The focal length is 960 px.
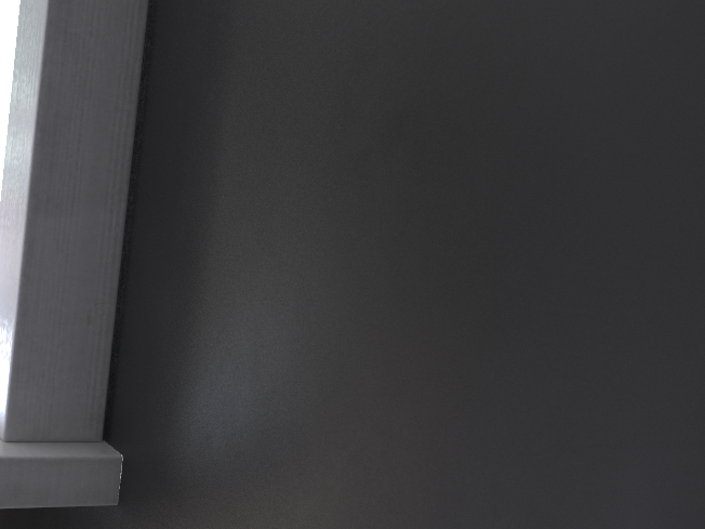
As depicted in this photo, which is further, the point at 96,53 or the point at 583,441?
the point at 96,53

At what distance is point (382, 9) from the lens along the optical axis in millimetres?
793

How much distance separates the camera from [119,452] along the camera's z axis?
4.10 ft

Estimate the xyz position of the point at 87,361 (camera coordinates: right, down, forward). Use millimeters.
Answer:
(-359, 131, 1277)

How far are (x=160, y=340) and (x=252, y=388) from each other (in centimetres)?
26

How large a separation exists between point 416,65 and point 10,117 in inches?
32.2

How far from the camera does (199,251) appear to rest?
1.08m

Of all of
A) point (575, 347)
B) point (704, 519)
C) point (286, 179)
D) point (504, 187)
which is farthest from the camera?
point (286, 179)

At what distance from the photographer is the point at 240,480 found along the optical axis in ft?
3.07

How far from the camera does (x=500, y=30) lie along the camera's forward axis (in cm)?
66

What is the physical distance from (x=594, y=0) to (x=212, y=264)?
22.2 inches

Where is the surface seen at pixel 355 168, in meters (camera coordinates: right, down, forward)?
(0.00, -0.08, 0.81)

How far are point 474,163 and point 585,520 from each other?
25cm

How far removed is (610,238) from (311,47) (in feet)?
1.39

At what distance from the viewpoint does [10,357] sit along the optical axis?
1230mm

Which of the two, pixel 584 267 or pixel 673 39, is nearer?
pixel 673 39

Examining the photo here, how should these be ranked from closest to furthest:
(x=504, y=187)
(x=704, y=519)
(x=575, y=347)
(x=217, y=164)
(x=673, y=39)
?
(x=704, y=519) → (x=673, y=39) → (x=575, y=347) → (x=504, y=187) → (x=217, y=164)

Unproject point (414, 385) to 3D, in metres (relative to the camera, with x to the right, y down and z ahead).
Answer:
(0.05, 0.09, 0.70)

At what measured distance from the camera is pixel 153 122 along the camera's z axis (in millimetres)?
1249

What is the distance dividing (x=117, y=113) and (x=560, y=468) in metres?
0.89

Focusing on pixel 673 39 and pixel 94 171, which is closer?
pixel 673 39

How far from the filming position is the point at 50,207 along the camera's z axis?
1238mm

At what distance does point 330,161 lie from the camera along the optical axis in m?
0.84
